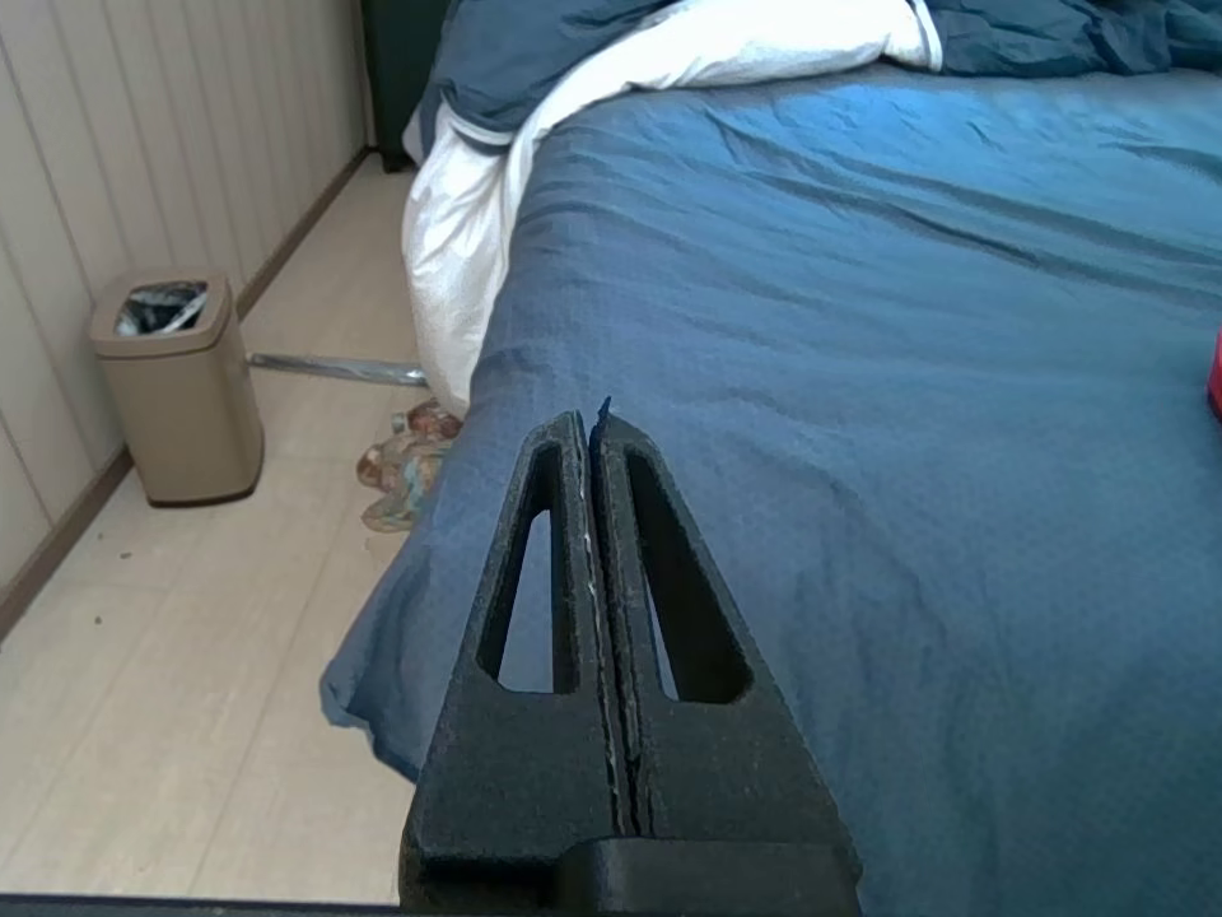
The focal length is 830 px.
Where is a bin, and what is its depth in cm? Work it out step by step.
Location: (175, 371)
Edge pixels: (150, 271), (204, 502)
Size in the image = √((204 - 150)² + (502 - 271)²) = 237 px
Actual size ≈ 29.7 cm
Distance from the camera = focal length × actual size / size in the image = 830 × 29.7 / 237 = 104.0 cm
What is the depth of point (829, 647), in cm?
36.2
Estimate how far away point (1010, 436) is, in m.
0.41
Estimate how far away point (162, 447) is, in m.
1.00
